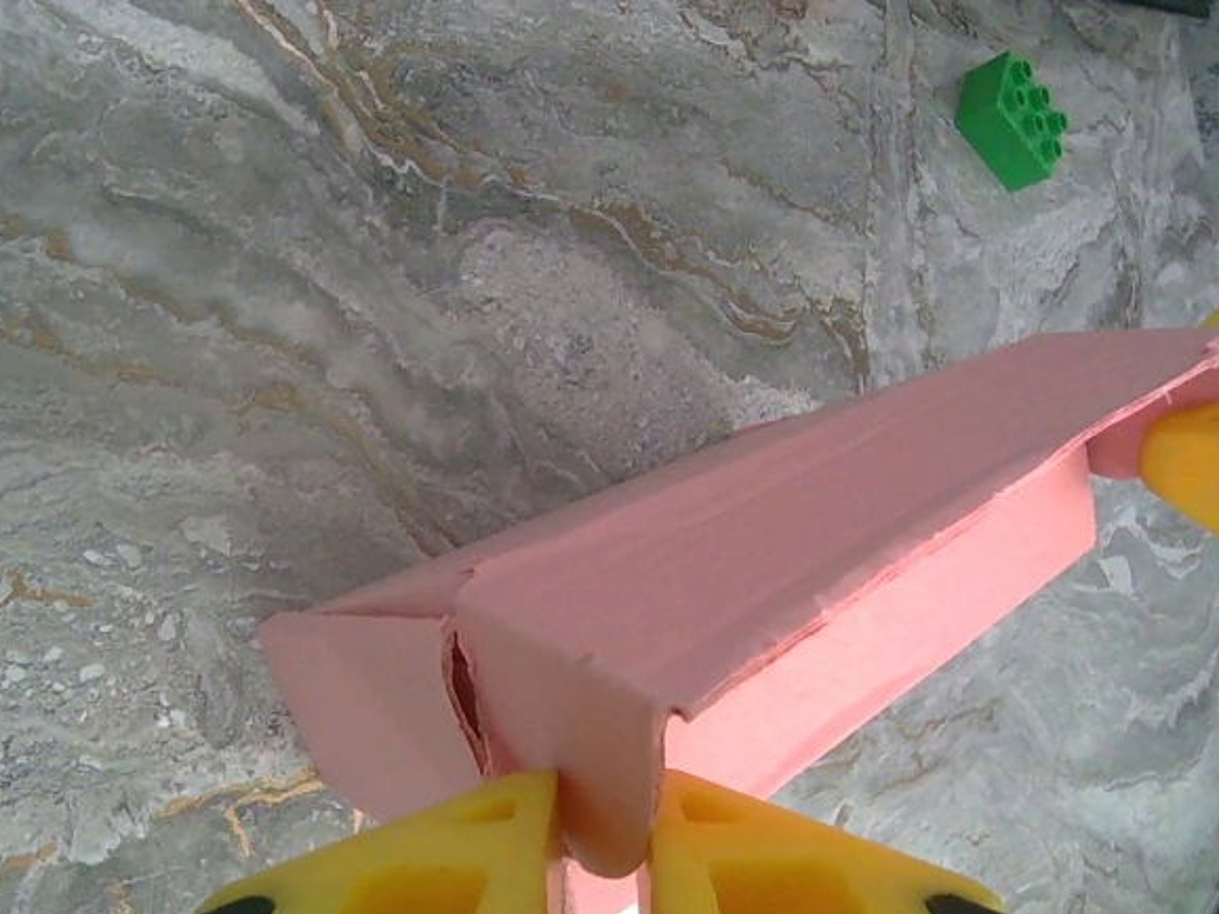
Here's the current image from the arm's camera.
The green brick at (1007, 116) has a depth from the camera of 34 centimeters.
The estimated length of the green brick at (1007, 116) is 5 centimeters.
